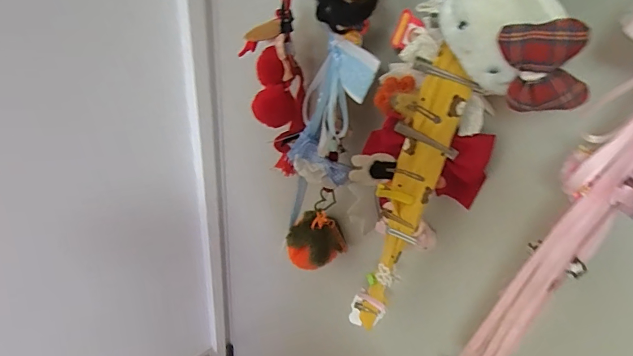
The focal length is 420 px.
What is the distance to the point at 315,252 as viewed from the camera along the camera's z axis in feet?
1.765

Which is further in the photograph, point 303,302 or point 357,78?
point 303,302

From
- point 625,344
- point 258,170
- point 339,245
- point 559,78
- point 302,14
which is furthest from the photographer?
point 258,170

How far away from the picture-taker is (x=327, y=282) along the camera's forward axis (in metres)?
1.390

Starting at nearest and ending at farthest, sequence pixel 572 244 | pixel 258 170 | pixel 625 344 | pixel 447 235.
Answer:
pixel 572 244 < pixel 625 344 < pixel 447 235 < pixel 258 170

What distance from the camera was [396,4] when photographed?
37.6 cm

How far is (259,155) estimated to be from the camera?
4.470ft

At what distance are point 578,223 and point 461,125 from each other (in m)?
0.110

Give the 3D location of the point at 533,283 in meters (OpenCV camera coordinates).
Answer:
(0.148, 0.072, 0.290)

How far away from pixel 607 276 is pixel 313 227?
1.058 ft

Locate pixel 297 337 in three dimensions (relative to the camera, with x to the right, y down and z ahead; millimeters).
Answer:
(-68, 564, 1507)

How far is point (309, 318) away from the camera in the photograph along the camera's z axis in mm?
1475

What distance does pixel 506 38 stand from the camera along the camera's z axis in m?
0.210

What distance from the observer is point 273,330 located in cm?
151.7

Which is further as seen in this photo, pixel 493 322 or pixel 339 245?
pixel 339 245

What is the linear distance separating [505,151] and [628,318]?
145 millimetres

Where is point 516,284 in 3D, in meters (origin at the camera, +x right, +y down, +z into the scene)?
(0.142, 0.076, 0.302)

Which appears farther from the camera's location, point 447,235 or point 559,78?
point 447,235

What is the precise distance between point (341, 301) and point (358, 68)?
3.891 ft

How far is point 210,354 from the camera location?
1514 millimetres

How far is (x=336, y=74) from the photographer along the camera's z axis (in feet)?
1.248

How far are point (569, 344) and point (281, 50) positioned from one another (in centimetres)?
36.4

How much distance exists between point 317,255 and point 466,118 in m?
0.282
